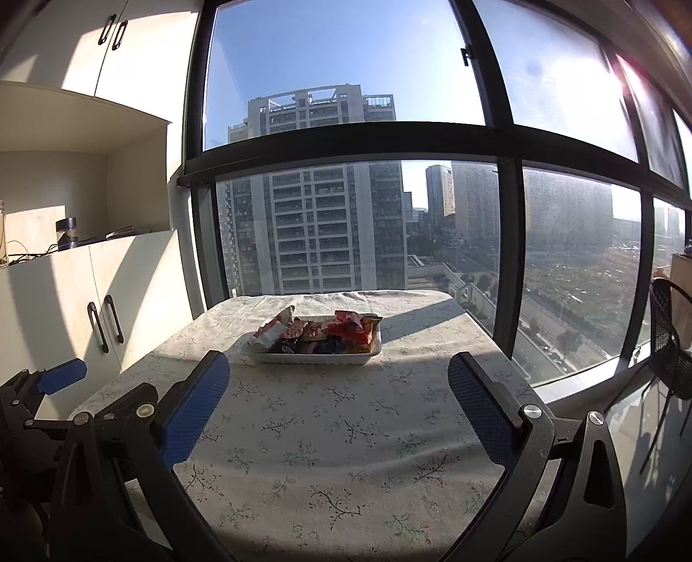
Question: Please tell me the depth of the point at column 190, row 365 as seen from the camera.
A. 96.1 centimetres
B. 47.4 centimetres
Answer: B

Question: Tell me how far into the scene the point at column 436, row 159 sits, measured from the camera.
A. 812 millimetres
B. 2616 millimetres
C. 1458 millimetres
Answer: A

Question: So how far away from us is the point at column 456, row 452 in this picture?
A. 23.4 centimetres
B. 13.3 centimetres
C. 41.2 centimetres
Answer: A

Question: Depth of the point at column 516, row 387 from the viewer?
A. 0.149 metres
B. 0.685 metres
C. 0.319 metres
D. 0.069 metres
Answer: C

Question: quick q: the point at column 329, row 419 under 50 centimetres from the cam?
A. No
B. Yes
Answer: B

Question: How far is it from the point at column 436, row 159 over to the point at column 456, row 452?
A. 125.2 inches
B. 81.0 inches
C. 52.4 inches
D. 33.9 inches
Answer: D

